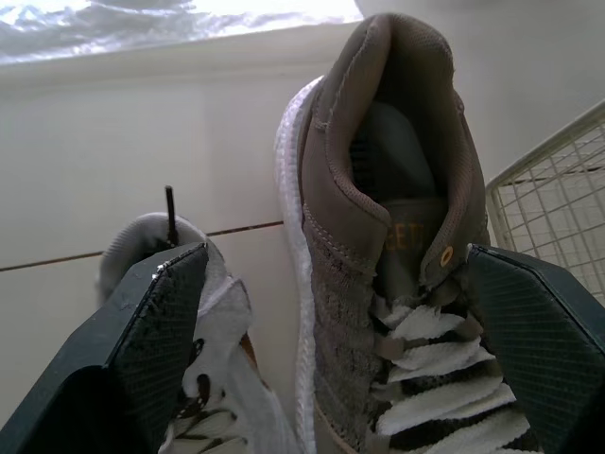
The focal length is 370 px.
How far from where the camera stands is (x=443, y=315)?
12.7 centimetres

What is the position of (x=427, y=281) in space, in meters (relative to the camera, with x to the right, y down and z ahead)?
(0.040, 0.018, 0.123)

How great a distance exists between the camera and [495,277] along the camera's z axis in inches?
3.50

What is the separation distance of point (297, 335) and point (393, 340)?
0.081 metres

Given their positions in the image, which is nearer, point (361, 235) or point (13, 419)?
point (13, 419)

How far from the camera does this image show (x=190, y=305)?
8.7cm

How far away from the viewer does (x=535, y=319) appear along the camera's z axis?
0.073 m

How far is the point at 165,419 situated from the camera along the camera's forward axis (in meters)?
0.072

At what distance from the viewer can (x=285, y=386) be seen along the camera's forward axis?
19.0 cm

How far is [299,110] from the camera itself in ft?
0.676

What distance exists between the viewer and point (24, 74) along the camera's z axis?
230 mm

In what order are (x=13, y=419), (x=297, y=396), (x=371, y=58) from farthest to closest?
1. (x=297, y=396)
2. (x=371, y=58)
3. (x=13, y=419)

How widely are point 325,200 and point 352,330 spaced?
48mm

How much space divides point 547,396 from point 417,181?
8.3 centimetres

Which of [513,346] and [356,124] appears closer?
[513,346]

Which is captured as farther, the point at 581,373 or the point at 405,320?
the point at 405,320

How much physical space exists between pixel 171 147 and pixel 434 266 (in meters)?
0.176

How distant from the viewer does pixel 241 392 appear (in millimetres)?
141

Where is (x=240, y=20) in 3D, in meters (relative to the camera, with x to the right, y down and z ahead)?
(-0.047, -0.145, 0.258)

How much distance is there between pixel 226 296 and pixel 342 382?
56 millimetres

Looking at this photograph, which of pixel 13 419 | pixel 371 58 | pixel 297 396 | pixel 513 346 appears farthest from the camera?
pixel 297 396

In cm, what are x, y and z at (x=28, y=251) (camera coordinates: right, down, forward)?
(-15.2, 1.3, 20.0)

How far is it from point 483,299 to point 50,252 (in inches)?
8.42
